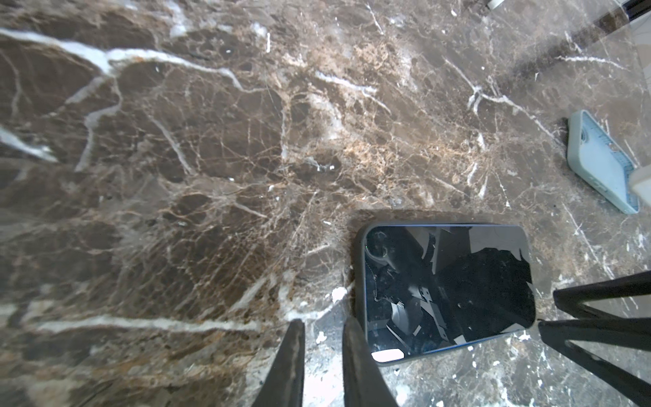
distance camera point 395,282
Its depth is about 13.5 cm.

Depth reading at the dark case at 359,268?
13.1 cm.

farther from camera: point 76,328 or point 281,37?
It's point 281,37.

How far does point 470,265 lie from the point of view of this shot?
15.9 cm or so.

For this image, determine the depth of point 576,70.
The camera is 31.5 cm from point 576,70.

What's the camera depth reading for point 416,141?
Around 17.4 cm.

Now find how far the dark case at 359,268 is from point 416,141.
Estimated: 10.3 cm.

